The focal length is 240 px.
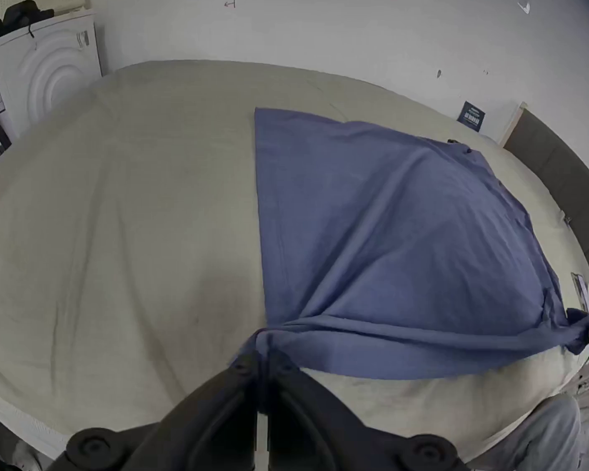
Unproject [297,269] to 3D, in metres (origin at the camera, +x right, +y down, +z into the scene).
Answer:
(0.003, 0.029, 0.202)

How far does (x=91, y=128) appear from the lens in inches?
12.00

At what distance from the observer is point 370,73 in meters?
0.894

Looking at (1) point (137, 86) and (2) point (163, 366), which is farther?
(1) point (137, 86)

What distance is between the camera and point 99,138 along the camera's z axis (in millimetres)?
284

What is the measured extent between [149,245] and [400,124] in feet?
1.992

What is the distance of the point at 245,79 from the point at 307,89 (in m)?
0.174

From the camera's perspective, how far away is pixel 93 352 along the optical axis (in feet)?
0.390

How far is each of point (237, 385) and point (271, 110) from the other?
413 millimetres

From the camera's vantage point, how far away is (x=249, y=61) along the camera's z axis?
2.789ft

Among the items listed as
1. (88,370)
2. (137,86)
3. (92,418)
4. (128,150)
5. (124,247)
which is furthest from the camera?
(137,86)

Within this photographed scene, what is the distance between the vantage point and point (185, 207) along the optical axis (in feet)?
0.731

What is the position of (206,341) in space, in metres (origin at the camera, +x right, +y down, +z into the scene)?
(-0.063, 0.077, 0.150)

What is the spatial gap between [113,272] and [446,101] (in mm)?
1443

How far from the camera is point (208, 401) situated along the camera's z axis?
6.1 cm

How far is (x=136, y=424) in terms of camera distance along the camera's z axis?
0.325 ft

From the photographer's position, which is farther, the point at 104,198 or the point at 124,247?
the point at 104,198

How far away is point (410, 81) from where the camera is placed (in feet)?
2.964

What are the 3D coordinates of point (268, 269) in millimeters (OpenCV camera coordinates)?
(-22, 29, 198)

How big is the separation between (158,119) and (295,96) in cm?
31.1

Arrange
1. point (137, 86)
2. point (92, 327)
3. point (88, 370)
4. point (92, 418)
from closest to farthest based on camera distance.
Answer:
point (92, 418), point (88, 370), point (92, 327), point (137, 86)

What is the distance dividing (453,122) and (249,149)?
1131mm
